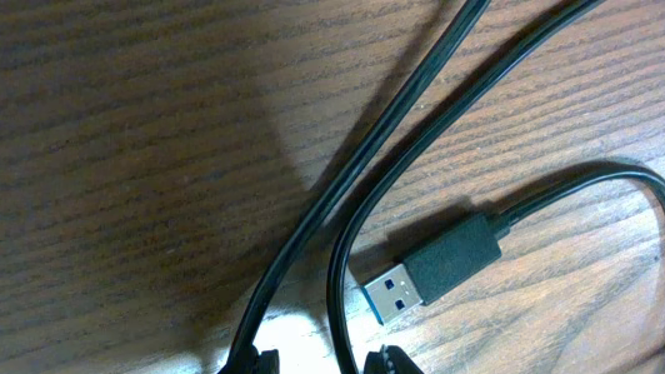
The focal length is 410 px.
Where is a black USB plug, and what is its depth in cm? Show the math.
Location: (461, 250)
Edge pixels: (421, 245), (451, 289)
Apparent size = √((451 − 421)² + (289 − 245)²) = 53 px
True size ≈ 1.5 cm
Distance from the camera = focal length × true size ÷ apparent size = 410 × 1.5 ÷ 53 = 11.6 cm
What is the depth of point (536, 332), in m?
0.139
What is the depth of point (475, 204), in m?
0.117
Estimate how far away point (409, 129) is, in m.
0.104
